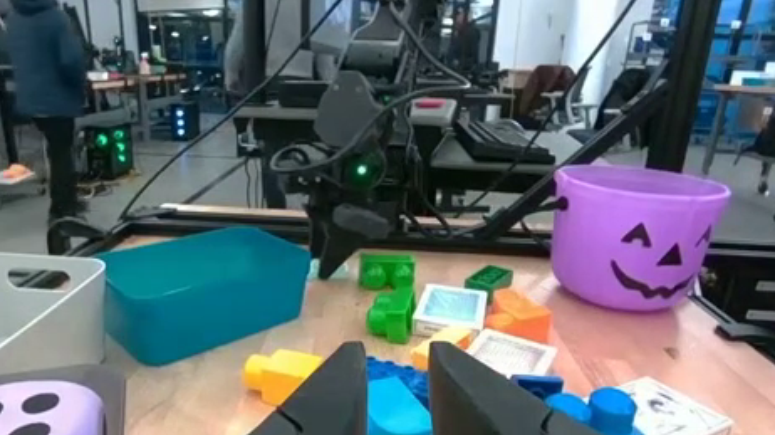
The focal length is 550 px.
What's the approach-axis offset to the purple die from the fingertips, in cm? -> 10.7
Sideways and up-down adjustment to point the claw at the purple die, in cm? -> left by 15.5, then down by 9.8
